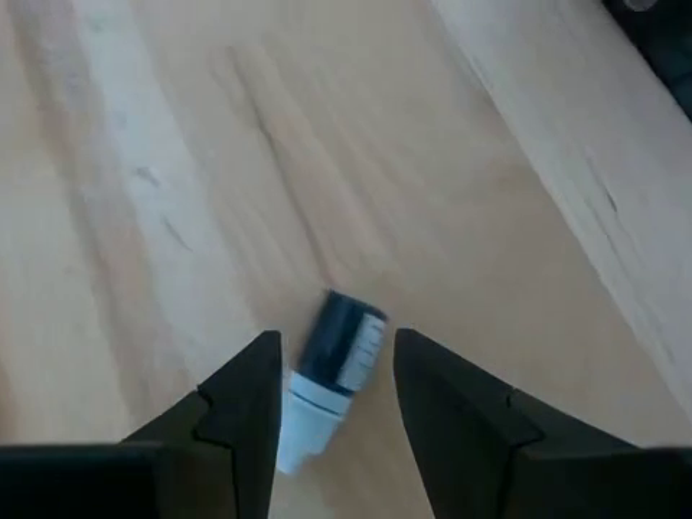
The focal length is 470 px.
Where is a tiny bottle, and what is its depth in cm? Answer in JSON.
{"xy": [327, 379], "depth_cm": 11.8}
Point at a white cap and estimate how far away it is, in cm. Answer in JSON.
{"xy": [315, 405], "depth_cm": 11.7}
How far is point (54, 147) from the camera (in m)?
0.164
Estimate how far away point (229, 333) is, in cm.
14.0
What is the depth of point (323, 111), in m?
0.150
